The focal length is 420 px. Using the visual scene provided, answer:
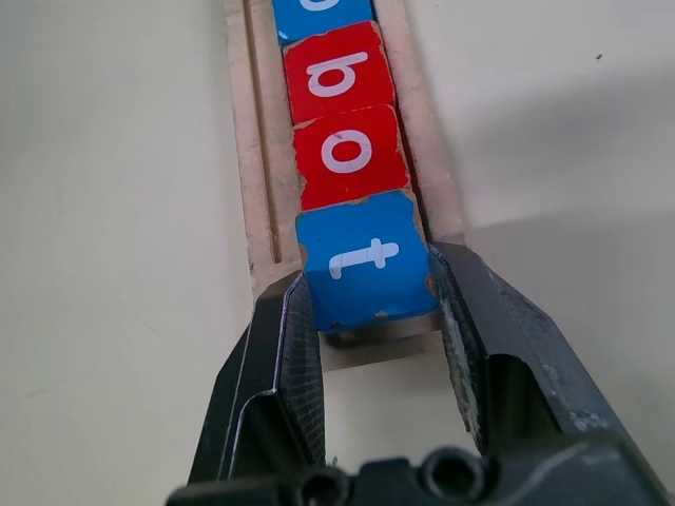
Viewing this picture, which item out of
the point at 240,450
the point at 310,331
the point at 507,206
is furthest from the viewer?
the point at 507,206

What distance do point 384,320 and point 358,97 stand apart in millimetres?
62

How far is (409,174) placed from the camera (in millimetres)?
115

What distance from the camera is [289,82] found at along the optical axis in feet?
0.39

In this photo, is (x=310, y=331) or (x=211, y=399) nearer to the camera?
(x=211, y=399)

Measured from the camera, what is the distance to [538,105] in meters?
0.12

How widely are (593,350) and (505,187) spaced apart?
0.152 ft

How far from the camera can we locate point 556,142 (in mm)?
115

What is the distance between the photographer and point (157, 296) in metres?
0.12

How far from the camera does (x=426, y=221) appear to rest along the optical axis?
0.11 metres

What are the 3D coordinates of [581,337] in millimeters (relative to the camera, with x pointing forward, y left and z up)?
(100, -60, -21)

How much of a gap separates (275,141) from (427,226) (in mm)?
49

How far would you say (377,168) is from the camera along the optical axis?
4.22 inches

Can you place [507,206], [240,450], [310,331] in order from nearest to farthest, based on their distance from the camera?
[240,450], [310,331], [507,206]

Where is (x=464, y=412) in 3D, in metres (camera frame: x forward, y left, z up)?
(0.077, -0.024, -0.030)

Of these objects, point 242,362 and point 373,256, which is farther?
point 373,256

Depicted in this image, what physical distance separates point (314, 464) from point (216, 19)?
0.14 meters

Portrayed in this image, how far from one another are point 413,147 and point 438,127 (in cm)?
1.1

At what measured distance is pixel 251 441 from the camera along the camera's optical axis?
6.1cm

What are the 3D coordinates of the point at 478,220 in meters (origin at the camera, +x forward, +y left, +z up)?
(0.111, -0.039, 0.009)

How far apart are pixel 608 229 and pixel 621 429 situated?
7.3 centimetres

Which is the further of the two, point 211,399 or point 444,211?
point 444,211

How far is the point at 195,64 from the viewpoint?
0.443 ft
